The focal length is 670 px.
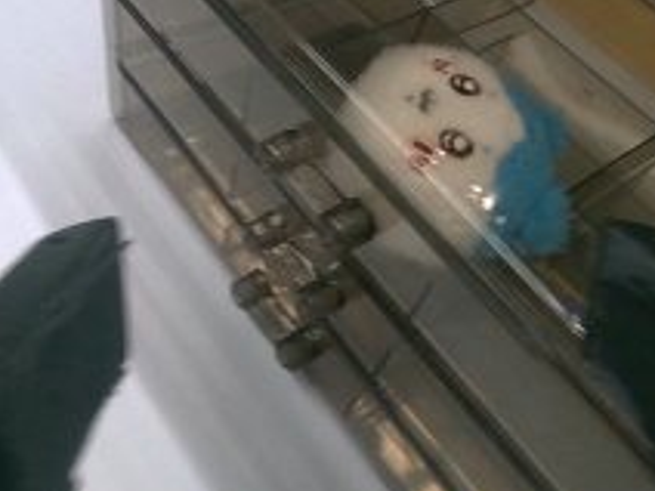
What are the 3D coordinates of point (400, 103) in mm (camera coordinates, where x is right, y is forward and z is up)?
(17, 159, 34)

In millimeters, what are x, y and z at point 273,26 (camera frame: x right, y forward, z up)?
(-14, 166, 55)

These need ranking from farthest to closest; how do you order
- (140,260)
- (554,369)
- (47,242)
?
(140,260)
(554,369)
(47,242)

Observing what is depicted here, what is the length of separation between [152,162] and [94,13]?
0.099 metres

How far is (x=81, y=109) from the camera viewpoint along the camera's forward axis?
0.896 ft

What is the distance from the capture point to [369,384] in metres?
0.195

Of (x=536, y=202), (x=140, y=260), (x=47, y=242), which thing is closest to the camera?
(x=47, y=242)

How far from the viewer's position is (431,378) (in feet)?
0.558

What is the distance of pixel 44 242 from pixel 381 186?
0.084 meters

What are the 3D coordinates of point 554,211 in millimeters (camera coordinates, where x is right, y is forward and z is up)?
(53, 158, 8)

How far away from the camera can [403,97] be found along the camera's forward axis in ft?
0.526

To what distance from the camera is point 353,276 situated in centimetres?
17.5

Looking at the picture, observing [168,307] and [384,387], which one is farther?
[168,307]

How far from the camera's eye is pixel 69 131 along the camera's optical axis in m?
0.266

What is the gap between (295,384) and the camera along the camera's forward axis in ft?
0.742

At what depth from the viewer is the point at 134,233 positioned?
246 millimetres

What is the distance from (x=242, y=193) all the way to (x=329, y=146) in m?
0.052

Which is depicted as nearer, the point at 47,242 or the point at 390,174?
the point at 47,242

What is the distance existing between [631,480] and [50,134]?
0.232 metres

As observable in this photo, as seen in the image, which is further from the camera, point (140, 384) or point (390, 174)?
point (140, 384)

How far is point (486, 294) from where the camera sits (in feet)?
0.460

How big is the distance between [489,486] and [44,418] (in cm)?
13.0

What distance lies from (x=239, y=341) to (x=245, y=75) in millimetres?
94
